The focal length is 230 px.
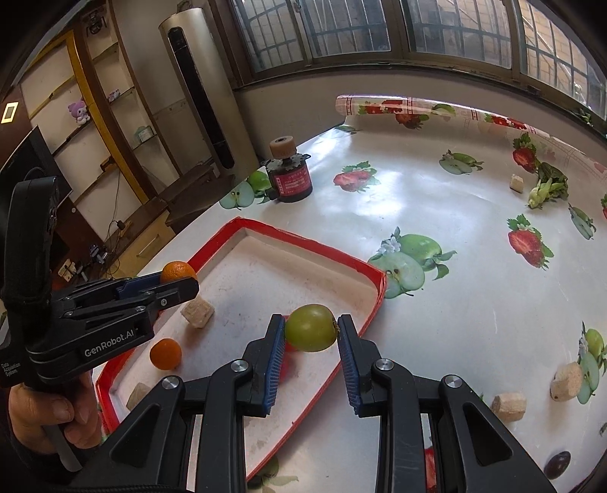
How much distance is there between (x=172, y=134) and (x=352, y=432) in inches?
86.85

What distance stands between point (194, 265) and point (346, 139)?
37.9 cm

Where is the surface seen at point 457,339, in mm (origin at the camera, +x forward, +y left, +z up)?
(159, -123, -66)

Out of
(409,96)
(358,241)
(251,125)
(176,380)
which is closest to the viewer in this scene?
(176,380)

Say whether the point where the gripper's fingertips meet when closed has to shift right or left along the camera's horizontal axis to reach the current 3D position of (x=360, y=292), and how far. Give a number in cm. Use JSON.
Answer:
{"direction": "right", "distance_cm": 4.6}

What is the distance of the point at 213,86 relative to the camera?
1263 millimetres

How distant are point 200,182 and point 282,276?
4.451 ft

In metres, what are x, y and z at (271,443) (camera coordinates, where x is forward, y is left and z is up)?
(0.139, 0.030, -0.142)

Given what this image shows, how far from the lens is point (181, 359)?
20.1cm

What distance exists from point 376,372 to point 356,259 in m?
0.134

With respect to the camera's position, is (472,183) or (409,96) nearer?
(472,183)

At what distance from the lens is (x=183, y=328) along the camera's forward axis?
226mm

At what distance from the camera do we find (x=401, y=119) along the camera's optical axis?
408 millimetres

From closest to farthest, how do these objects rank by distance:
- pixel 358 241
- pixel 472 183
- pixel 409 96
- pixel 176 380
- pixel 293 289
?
pixel 176 380
pixel 293 289
pixel 358 241
pixel 472 183
pixel 409 96

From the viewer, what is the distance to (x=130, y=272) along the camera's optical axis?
1336mm

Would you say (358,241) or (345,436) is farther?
(358,241)

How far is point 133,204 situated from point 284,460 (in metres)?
2.143

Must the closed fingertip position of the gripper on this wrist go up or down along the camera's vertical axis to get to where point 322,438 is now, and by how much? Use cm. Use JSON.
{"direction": "down", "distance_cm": 9.5}

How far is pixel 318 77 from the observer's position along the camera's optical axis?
112.0cm

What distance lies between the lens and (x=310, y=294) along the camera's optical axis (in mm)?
221

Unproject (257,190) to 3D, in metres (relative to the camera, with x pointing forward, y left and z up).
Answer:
(0.357, 0.083, 0.114)

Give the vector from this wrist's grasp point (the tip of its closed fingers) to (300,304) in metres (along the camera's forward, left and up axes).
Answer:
(0.087, 0.010, -0.004)

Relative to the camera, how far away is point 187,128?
1.589m

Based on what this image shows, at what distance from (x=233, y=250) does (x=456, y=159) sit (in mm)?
398

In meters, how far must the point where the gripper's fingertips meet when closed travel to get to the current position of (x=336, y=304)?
0.083

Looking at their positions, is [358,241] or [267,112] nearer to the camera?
[358,241]

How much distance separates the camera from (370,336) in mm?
184
